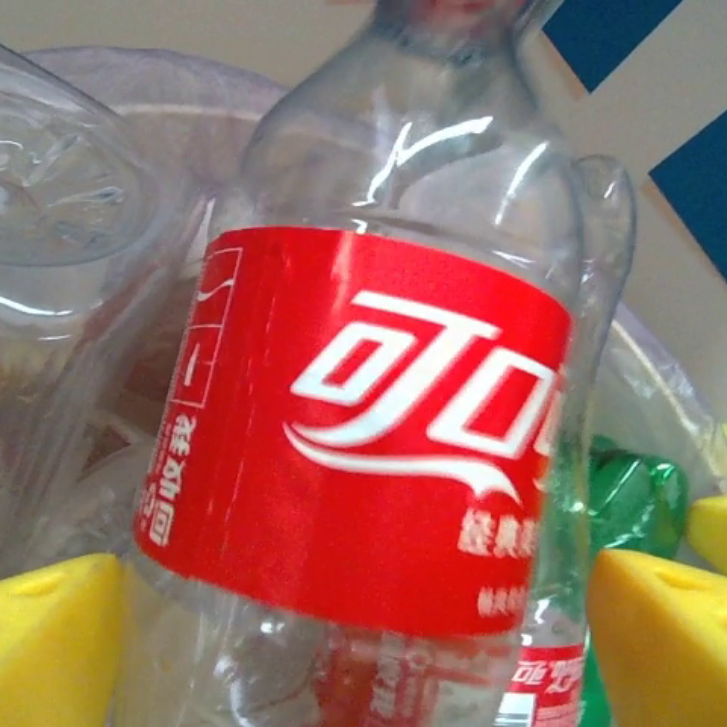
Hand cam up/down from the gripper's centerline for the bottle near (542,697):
down
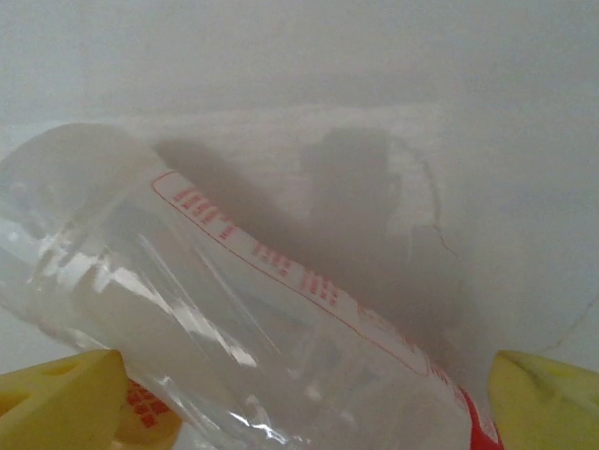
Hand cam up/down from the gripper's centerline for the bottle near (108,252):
up
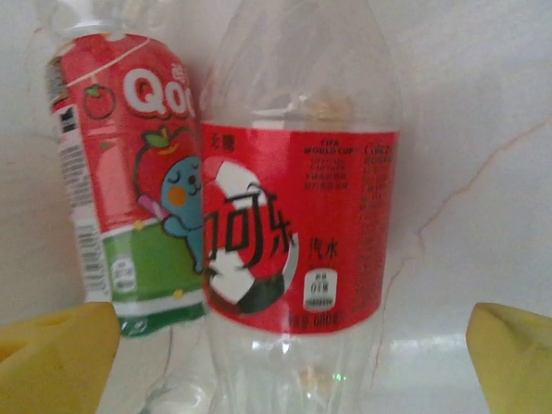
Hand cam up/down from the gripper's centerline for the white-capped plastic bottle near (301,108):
up
